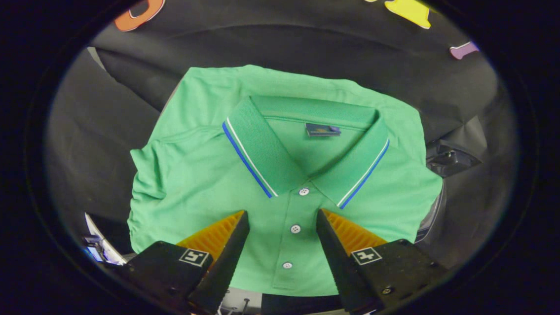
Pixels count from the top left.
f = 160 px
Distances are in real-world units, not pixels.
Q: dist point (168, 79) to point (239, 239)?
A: ~85.0 cm
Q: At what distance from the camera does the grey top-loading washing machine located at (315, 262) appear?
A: not in frame
